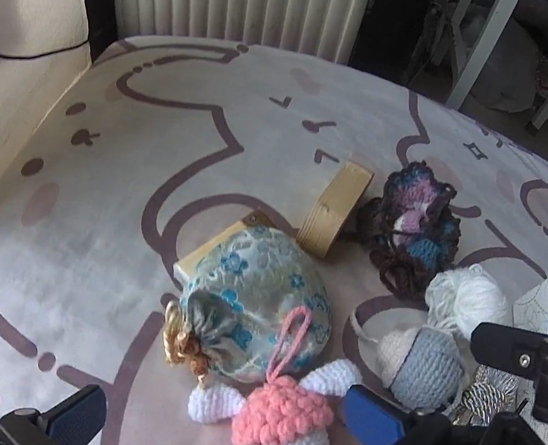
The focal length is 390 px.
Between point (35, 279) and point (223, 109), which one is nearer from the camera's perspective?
point (35, 279)

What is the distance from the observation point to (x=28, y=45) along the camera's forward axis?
1.122 feet

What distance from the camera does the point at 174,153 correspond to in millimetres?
306

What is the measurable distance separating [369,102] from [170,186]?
228 millimetres

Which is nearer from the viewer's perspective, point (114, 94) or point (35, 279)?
point (35, 279)

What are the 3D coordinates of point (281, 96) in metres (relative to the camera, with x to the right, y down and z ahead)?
(0.010, -0.124, 0.364)

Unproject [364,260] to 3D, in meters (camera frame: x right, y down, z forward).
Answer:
(0.066, 0.026, 0.278)

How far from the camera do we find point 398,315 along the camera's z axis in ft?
0.847

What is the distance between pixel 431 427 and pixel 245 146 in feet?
0.888

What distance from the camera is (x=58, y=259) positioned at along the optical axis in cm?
24.3

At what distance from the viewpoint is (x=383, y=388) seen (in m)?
0.225

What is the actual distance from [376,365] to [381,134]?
0.222m

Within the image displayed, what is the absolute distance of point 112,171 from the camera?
290 mm

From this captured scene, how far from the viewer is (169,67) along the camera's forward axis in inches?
14.40

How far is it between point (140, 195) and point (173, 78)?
0.481 feet

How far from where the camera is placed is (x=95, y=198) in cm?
27.4

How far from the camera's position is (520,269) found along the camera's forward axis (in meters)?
0.301

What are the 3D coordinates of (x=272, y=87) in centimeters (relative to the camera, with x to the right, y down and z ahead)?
(0.1, -13.5, 37.0)

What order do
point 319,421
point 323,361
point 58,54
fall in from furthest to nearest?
point 58,54, point 323,361, point 319,421

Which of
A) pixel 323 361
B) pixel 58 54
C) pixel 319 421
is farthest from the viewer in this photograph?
pixel 58 54

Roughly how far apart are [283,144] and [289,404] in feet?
0.717

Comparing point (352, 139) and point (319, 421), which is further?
point (352, 139)

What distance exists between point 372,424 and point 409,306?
0.167 meters
